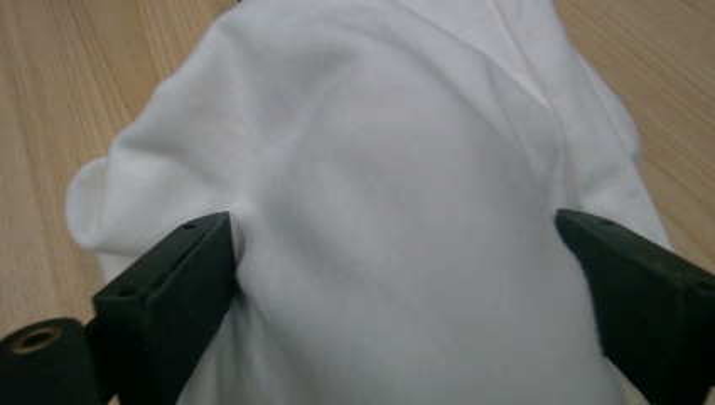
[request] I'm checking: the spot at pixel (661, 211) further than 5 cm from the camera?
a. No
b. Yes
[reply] b
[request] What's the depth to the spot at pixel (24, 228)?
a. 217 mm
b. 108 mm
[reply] b
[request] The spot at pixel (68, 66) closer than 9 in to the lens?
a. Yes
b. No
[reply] a
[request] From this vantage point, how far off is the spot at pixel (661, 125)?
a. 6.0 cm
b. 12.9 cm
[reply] b
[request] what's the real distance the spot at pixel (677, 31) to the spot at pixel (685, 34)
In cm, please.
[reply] 0.3 cm.
